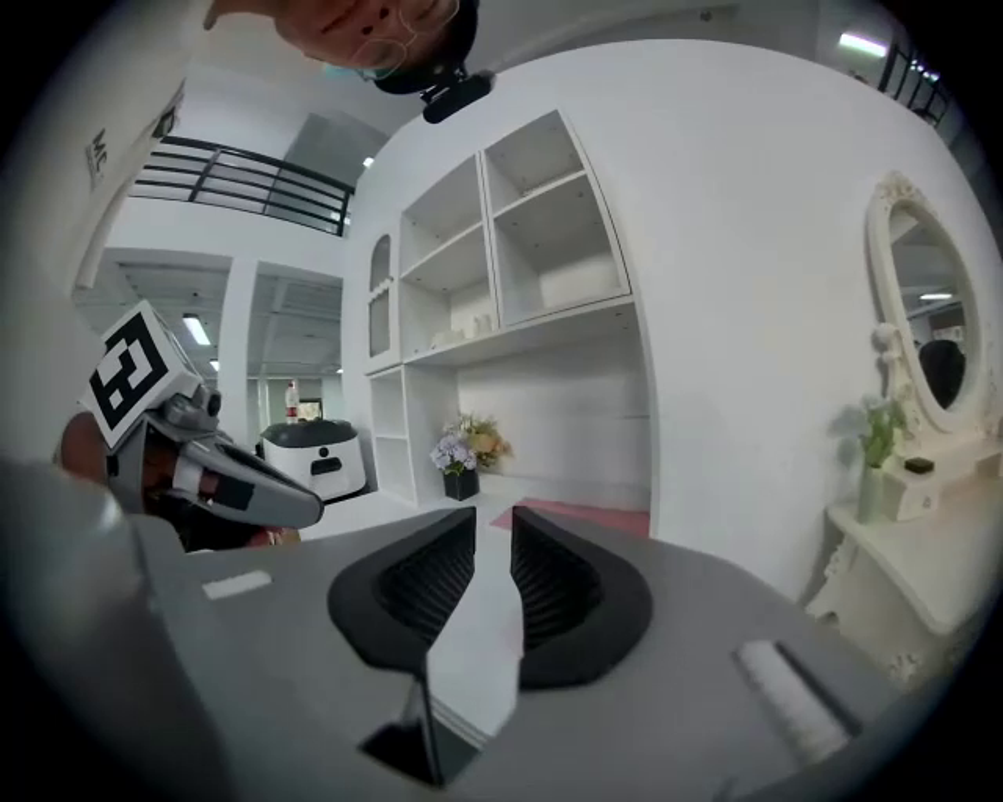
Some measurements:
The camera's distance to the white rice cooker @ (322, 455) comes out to 0.981 metres.
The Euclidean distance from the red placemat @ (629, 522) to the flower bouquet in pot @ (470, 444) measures 0.502 metres.
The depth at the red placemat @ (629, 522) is 0.493 metres.
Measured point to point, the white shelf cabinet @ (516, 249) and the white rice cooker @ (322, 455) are 1.218 metres apart.
